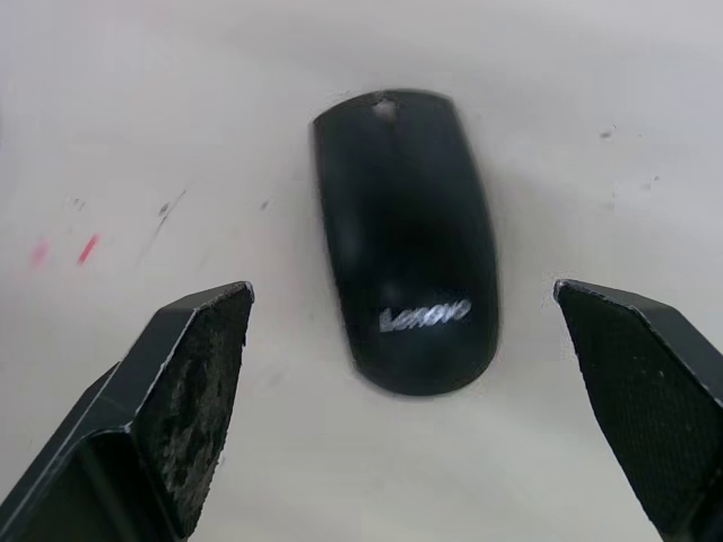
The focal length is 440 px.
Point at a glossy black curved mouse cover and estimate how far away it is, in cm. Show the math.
Position in the image: (402, 141)
Edge pixels: (384, 91), (436, 393)
Apparent span = √((436 - 384)² + (393 - 91)²) = 306 px
True span ≈ 11.1 cm
Distance from the camera = focal length × true span / apparent span = 440 × 11.1 / 306 = 16.0 cm
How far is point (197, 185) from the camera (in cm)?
17.4
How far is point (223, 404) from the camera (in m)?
0.08
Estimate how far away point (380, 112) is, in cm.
15.8
